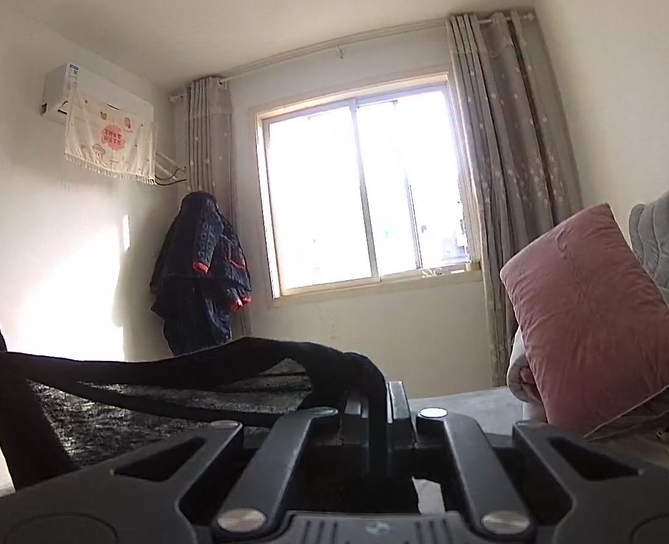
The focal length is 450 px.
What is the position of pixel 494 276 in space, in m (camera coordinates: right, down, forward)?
(0.906, 0.025, 2.452)

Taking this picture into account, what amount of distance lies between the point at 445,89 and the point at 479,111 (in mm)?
414

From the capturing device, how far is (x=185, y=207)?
2.917 meters

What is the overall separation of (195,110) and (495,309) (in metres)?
2.496

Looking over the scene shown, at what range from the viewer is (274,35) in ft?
8.799

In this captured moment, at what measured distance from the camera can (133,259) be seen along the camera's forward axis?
105.24 inches

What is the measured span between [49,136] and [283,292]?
72.18 inches

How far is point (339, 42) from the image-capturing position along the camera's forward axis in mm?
2857

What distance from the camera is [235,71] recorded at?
3.068 m

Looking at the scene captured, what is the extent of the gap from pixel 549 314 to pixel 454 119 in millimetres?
2049

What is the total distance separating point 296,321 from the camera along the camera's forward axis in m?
2.982

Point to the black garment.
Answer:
(177, 401)

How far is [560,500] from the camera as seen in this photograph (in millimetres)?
58

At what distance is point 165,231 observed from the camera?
9.816ft

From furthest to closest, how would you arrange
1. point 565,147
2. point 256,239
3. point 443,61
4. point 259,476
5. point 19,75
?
point 256,239 → point 443,61 → point 565,147 → point 19,75 → point 259,476

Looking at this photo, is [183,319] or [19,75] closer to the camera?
[19,75]

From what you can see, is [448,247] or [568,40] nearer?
[568,40]

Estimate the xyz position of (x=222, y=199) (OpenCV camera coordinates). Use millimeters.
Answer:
(-782, -505, 3049)
